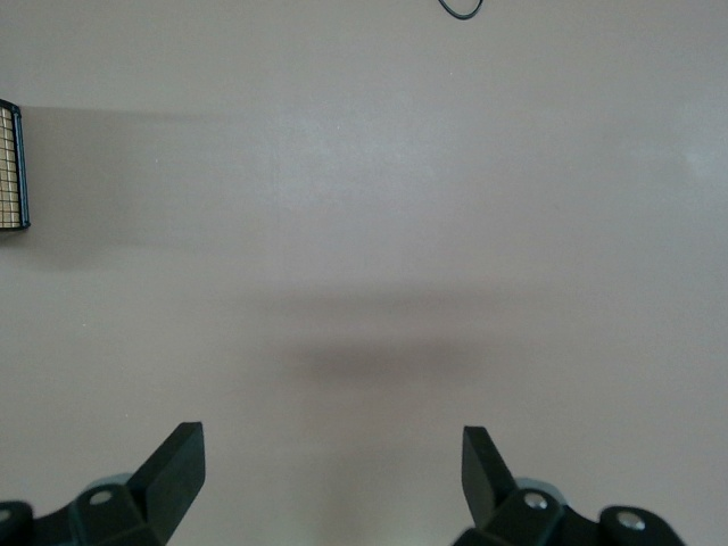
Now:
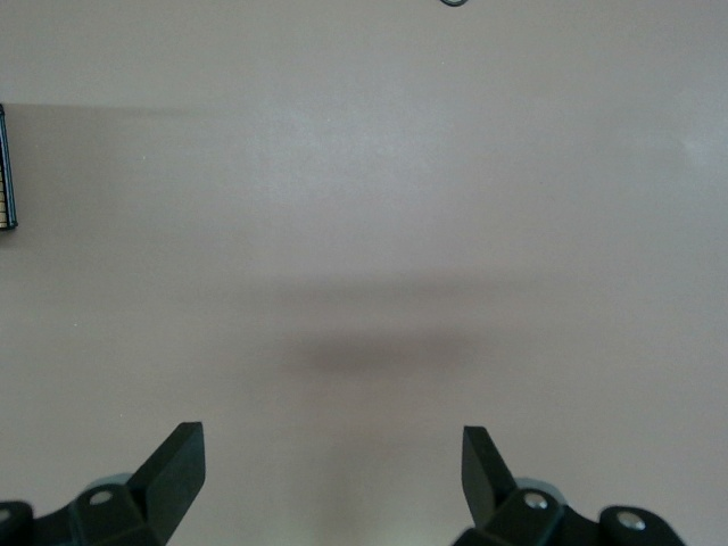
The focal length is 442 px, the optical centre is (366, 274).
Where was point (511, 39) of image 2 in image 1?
[518, 51]
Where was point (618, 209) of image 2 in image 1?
[621, 219]
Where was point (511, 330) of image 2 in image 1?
[514, 337]
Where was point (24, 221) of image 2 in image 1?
[37, 221]
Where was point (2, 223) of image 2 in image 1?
[15, 223]
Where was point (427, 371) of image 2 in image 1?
[431, 376]
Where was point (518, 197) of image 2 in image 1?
[523, 205]
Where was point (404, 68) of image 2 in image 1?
[413, 78]
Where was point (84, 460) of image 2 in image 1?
[89, 460]
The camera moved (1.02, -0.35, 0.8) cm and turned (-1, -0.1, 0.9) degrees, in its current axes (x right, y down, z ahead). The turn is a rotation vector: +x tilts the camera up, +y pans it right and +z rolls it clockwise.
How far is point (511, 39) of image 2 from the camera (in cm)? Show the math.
In image 1: (518, 51)
Lens distortion: small
Without the rotation = (518, 51) rotated by (1, 0.1, -0.9) degrees = (517, 39)
Disparity in x = 517 - 511 = 6 px, too small to triangulate
Estimated depth ≈ 55.2 cm
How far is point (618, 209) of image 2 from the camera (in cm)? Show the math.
In image 1: (621, 219)
Lens distortion: small
Without the rotation = (621, 219) rotated by (1, 0.1, -0.9) degrees = (622, 207)
Disparity in x = 622 - 618 = 4 px, too small to triangulate
Estimated depth ≈ 58.7 cm
